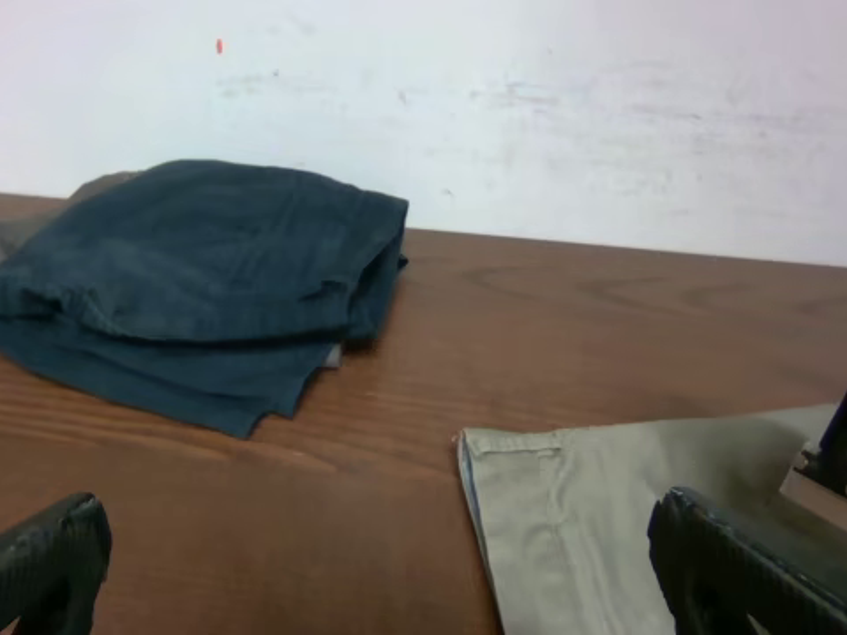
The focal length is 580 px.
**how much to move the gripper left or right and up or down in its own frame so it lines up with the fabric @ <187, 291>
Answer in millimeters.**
132 millimeters to the left, then 83 millimeters down.

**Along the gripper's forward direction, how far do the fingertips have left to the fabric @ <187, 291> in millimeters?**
About 287 millimeters.

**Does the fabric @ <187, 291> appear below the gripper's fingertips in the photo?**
No.

